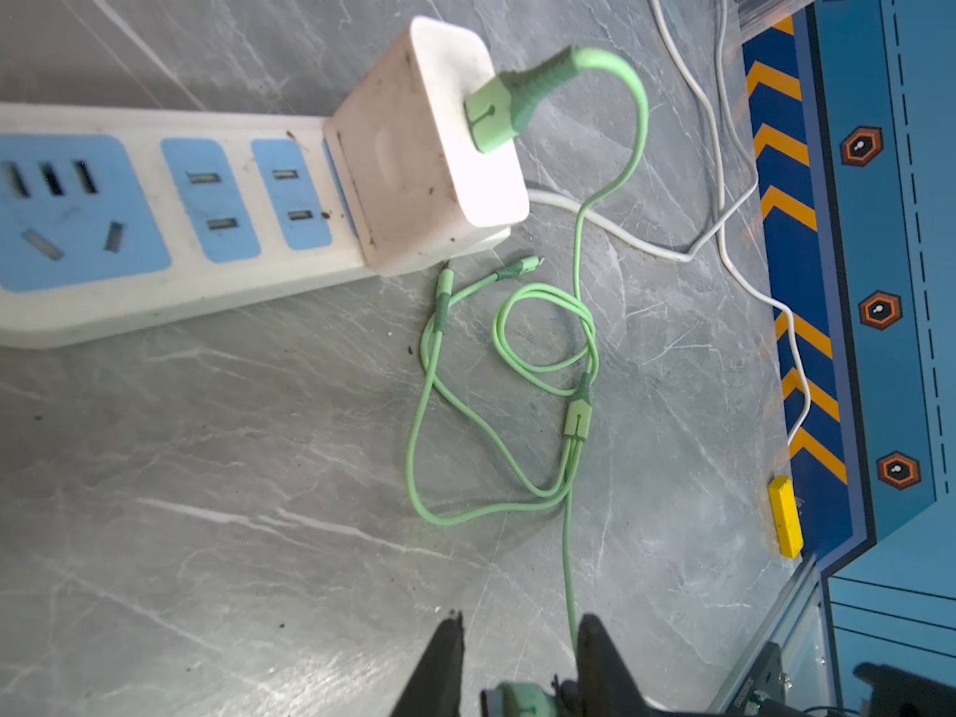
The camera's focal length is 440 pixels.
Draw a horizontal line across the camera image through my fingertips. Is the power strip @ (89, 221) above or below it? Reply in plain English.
The power strip @ (89, 221) appears above the fingertips in the camera image.
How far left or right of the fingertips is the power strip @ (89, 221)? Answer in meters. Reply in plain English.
The left/right gap between the gripper fingers and the power strip @ (89, 221) measures 0.111 m left.
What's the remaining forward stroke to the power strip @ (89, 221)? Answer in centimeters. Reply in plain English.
Looking down the gripper's axis, the fingertips are behind the power strip @ (89, 221) by 5.7 cm.
